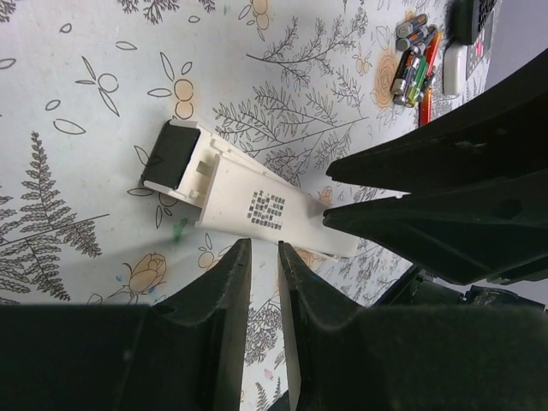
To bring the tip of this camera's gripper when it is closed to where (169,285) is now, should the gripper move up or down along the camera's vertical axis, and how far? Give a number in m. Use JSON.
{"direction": "down", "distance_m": 0.018}

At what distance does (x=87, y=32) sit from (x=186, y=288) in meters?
0.089

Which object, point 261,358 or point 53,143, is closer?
point 53,143

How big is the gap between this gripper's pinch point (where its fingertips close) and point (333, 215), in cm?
4.3

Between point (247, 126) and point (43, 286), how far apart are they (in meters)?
0.112

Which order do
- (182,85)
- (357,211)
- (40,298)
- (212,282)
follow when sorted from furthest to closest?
(357,211), (182,85), (40,298), (212,282)

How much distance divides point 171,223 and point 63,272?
0.046 m

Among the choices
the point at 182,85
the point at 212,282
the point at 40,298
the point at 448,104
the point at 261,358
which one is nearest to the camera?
the point at 212,282

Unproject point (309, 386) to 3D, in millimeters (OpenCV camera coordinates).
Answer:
(8, 32, 60)

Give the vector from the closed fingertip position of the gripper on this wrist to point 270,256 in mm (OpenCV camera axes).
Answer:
(3, 12, 62)

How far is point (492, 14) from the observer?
40.7 cm

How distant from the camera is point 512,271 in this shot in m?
0.162

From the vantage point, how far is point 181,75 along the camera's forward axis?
0.138 metres

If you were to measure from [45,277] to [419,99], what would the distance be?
0.327m

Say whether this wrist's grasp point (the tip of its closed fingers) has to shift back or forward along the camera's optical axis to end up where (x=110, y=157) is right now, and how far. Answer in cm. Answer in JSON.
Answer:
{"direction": "back", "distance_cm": 2.5}

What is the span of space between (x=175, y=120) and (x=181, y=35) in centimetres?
3.4

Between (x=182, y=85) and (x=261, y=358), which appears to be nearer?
(x=182, y=85)

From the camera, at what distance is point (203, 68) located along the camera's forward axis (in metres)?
0.145

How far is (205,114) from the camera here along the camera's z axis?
0.495 feet

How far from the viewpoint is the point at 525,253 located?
0.139 metres

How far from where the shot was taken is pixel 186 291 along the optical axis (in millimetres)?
89

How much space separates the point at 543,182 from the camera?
0.118 metres

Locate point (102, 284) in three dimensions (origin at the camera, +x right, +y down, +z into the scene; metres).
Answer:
(-0.066, 0.030, 0.133)

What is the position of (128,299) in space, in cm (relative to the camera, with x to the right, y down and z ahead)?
(-6.0, 3.9, 14.4)

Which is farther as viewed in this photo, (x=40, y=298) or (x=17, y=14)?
(x=40, y=298)

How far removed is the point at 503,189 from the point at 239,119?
117mm

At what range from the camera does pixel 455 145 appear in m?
0.154
